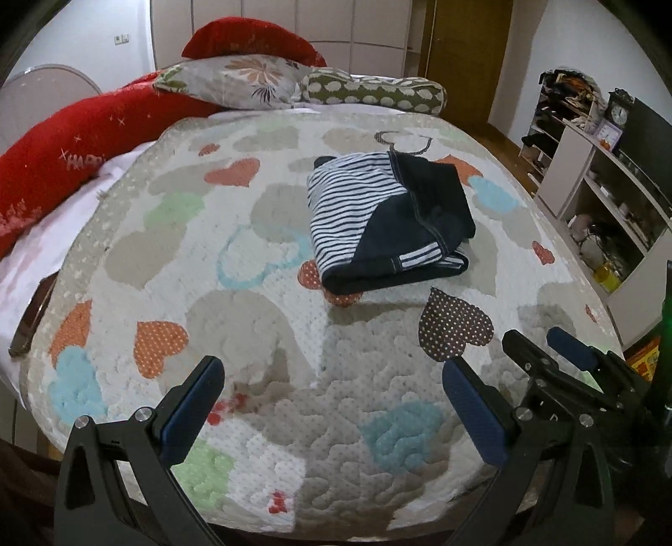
Q: Quick one: depth of the pants seen at x=387, y=223? Answer in centimeters.
A: 21.3
Q: i need the depth for the flowered pillow seen at x=240, y=82
Answer in centimeters.
A: 48.6
Q: From the camera's point of view, is the spotted bolster seen at x=378, y=93 or the heart-patterned quilt seen at x=261, y=336 farther away?
A: spotted bolster
Q: How far is the surface at x=394, y=416 from me, looking through this camera? Answer in centimeters.
A: 15.7
Q: How much more distant from the viewpoint is the surface at x=340, y=104 than the surface at x=224, y=263? Answer in centimeters.
A: 33.8
Q: What's the z-distance of the surface at x=418, y=108 from the camera? Answer in centimeters.
A: 56.8
Q: What distance is the surface at x=207, y=347 from the camera at? Answer in centimeters.
A: 18.2
Q: Which one is farther, camera-wise: the surface at x=444, y=413 or the surface at x=274, y=75?
A: surface at x=274, y=75
